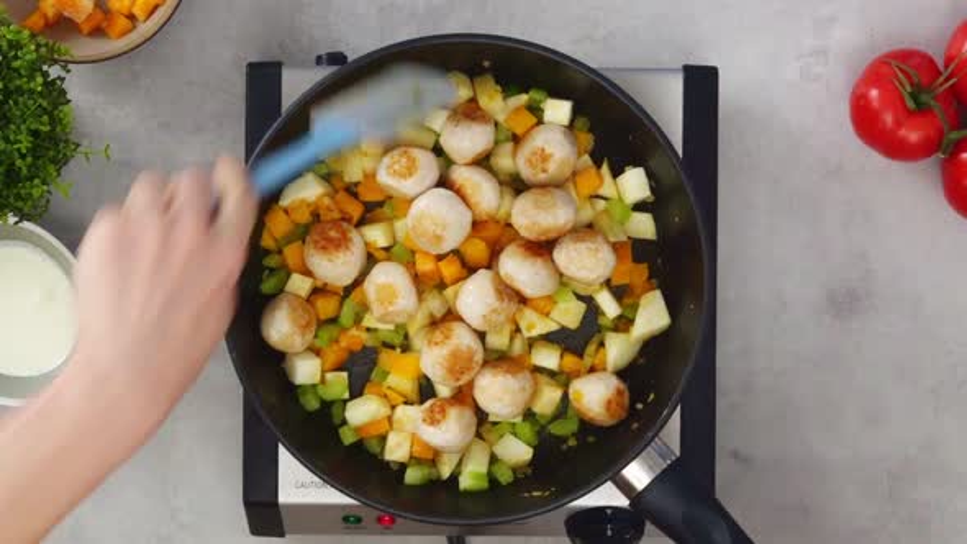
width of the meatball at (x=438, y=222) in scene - 35 millimetres
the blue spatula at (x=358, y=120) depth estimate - 903 millimetres
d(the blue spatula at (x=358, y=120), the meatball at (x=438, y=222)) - 72 millimetres
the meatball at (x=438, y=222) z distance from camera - 883 millimetres
